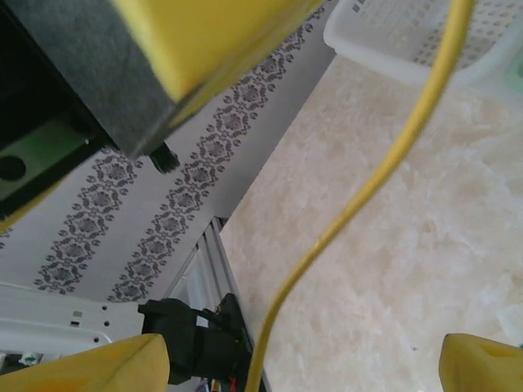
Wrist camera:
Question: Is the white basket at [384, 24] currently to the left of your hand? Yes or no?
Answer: No

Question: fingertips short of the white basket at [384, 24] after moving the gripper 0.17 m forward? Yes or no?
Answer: Yes

